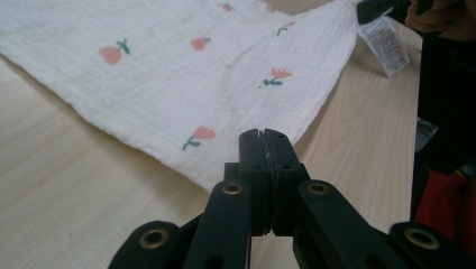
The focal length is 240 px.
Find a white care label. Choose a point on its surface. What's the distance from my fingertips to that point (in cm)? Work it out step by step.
Where the fingertips would meet: pixel (258, 150), depth ~ 11.4 cm
White care label: pixel (377, 31), depth ~ 26.5 cm
Ahead = object depth - fingertip depth = 26.5 - 11.4 = 15.1 cm
Right of the fingertips ~ 14.4 cm
Down from the fingertips ~ -12.0 cm
Straight-line distance = sqrt(ahead**2 + right**2 + down**2) = sqrt(15.1**2 + 14.4**2 + (-12.0)**2) = 24.1 cm
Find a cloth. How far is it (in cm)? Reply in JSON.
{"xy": [182, 73], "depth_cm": 19.6}
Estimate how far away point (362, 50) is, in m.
0.324
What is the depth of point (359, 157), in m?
0.201
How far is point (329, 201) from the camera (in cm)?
6.5
